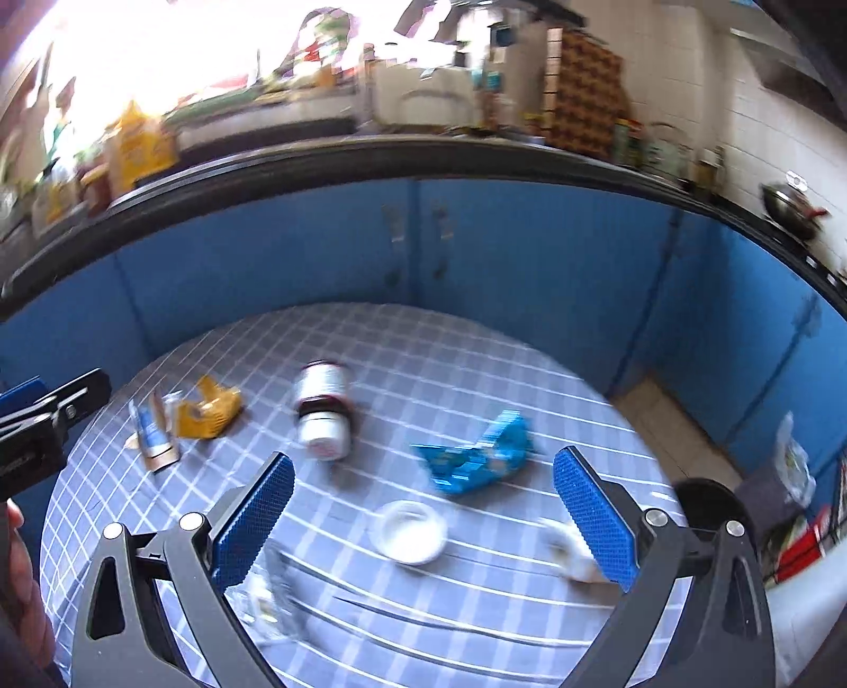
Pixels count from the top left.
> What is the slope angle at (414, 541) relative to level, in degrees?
18
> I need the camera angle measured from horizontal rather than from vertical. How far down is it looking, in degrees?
39
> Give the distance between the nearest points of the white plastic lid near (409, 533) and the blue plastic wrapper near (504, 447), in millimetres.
14
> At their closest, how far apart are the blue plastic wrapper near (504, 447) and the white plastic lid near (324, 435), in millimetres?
45
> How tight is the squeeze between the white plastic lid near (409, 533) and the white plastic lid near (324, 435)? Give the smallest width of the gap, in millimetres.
44
